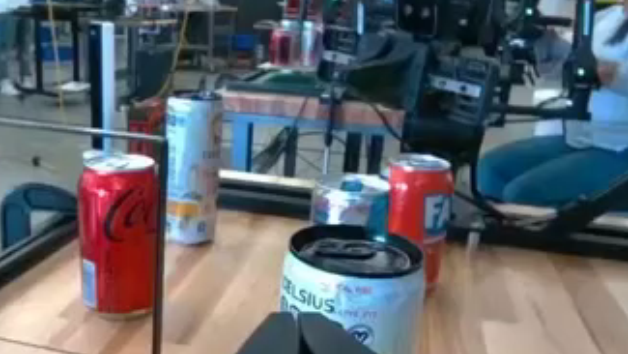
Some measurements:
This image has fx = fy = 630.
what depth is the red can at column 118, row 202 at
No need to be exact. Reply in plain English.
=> The depth of the red can at column 118, row 202 is 0.47 m.
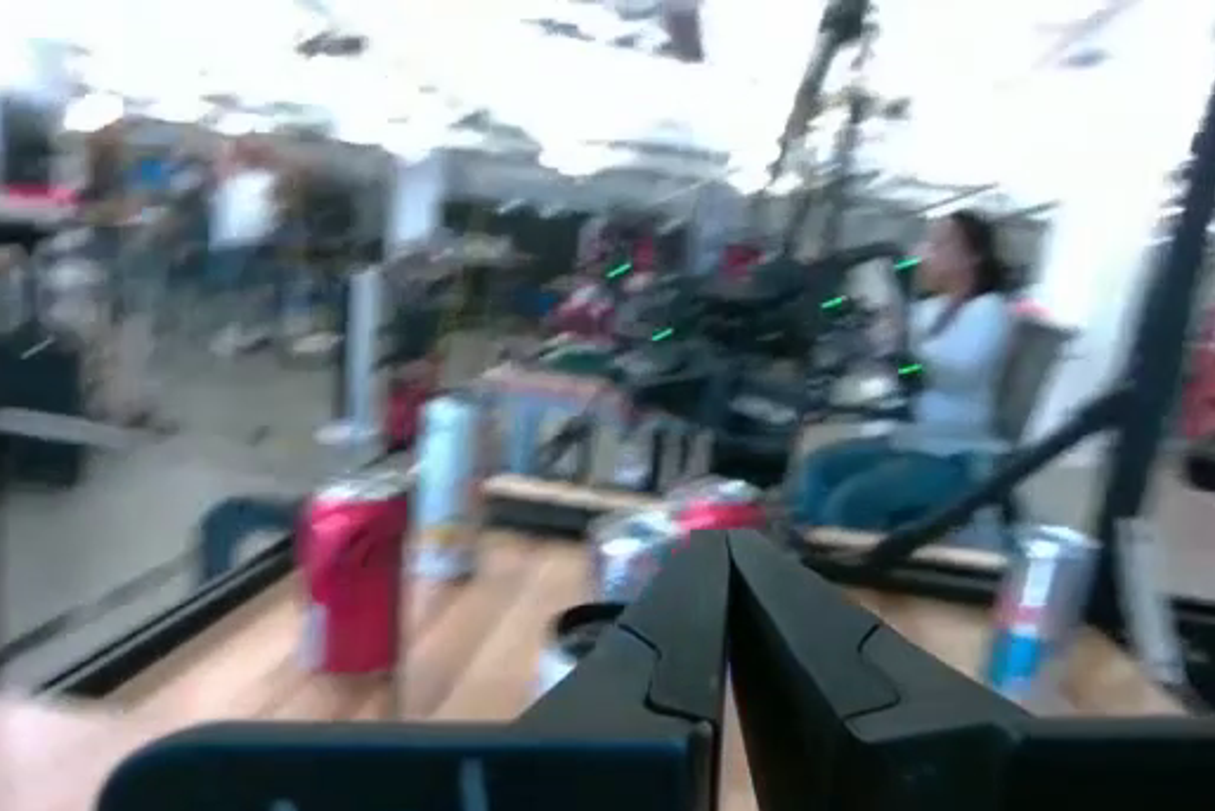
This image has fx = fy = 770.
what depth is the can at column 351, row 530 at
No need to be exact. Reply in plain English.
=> The depth of the can at column 351, row 530 is 0.46 m.
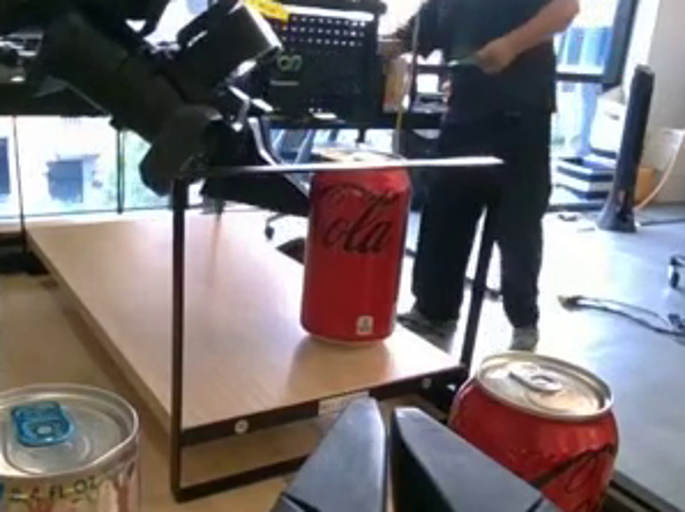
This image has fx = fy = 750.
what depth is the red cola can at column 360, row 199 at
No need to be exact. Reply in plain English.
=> The depth of the red cola can at column 360, row 199 is 0.45 m.
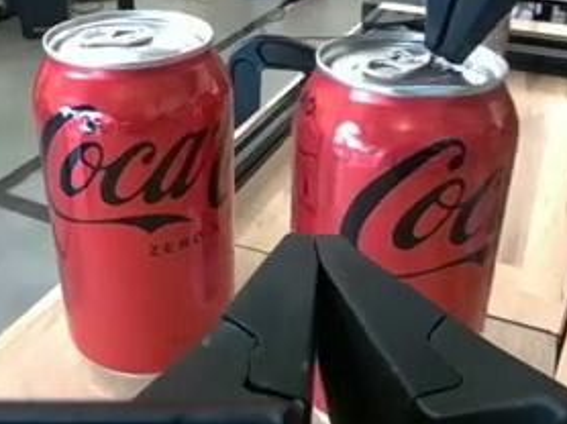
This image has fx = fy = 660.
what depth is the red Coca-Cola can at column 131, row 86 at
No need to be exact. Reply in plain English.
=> The depth of the red Coca-Cola can at column 131, row 86 is 0.19 m.
